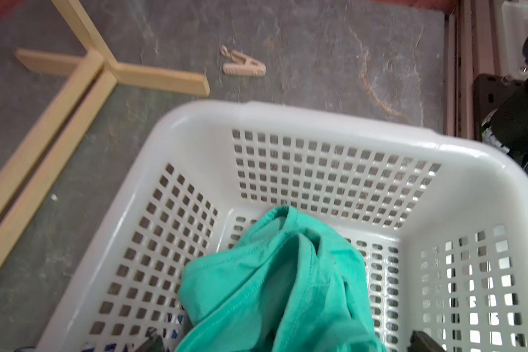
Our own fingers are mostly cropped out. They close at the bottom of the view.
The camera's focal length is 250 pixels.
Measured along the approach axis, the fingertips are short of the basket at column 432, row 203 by 4.9 in.
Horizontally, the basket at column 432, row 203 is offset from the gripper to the right.
